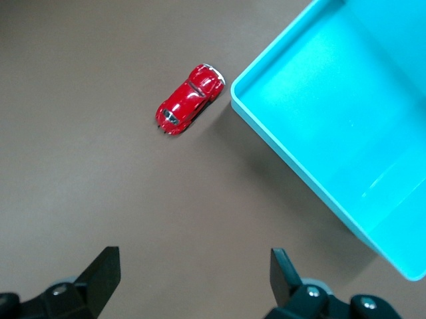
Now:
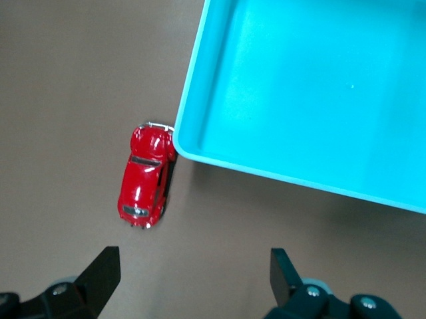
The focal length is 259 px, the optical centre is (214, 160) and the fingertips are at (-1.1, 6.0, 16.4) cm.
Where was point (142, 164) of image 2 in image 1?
[194, 90]
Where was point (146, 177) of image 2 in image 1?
[190, 100]
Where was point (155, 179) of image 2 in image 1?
[194, 105]
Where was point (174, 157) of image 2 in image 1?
[213, 99]
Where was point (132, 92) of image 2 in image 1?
[210, 39]
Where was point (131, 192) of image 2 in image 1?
[175, 103]
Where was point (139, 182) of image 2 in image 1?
[184, 100]
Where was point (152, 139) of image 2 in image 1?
[206, 78]
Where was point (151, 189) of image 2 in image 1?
[187, 110]
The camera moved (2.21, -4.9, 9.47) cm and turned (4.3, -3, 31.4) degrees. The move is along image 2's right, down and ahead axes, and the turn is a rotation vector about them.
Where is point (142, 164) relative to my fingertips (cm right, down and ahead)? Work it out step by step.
Match in image 1: (194, 90)
Lens distortion: small
With the camera's turn undone = (194, 90) rotated by (-4.3, 3, -31.4) degrees = (179, 126)
Shift in y = 126 − 164 = -38 px
Pixels from centre = 126 − 160 = -34 px
Depth = (focal length × move down − pixels from centre × move ahead) ÷ shift = (259 × (-4.9) − (-34) × 9.47) ÷ (-38) = (-1269.1 − (-321.98)) ÷ (-38) = -947.12 ÷ (-38) = 24.9 cm
Right of the camera = (x − centre x) × depth ÷ focal length = (142 − 214) × 24.9 ÷ 259 = -6.9 cm
Down from the camera = (y − centre y) × depth ÷ focal length = (164 − 160) × 24.9 ÷ 259 = 0.4 cm
Offset = (right, down, depth) − fingertips = (-6.9, 0.4, 24.9) − (-1.1, 6.0, 16.4) = (-5.8, -5.6, 8.5) cm
Between the fingers? no
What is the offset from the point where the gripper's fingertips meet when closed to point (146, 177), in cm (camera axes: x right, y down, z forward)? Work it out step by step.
Match in image 1: (190, 100)
Lens distortion: small
With the camera's turn undone = (190, 100) rotated by (-4.3, 3, -31.4) degrees = (181, 137)
Shift in y = 137 − 177 = -40 px
Pixels from centre = 137 − 160 = -23 px
Depth = (focal length × move down − pixels from centre × move ahead) ÷ shift = (259 × (-4.9) − (-23) × 9.47) ÷ (-40) = (-1269.1 − (-217.81)) ÷ (-40) = -1051.29 ÷ (-40) = 26.3 cm
Right of the camera = (x − centre x) × depth ÷ focal length = (146 − 214) × 26.3 ÷ 259 = -6.9 cm
Down from the camera = (y − centre y) × depth ÷ focal length = (177 − 160) × 26.3 ÷ 259 = 1.7 cm
Offset = (right, down, depth) − fingertips = (-6.9, 1.7, 26.3) − (-1.1, 6.0, 16.4) = (-5.8, -4.3, 9.9) cm
Between the fingers? no
